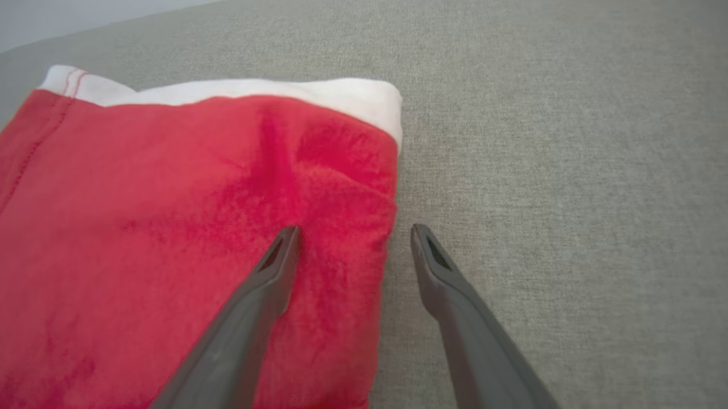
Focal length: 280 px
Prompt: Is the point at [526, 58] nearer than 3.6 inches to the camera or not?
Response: No.

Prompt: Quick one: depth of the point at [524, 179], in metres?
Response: Approx. 0.13 metres.

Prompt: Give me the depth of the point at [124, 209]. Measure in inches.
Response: Approx. 4 inches.

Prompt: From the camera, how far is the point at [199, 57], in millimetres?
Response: Approx. 212 millimetres.

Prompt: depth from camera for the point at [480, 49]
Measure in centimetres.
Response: Approx. 17 centimetres.

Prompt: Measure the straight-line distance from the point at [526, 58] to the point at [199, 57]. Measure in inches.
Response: Approx. 9 inches.

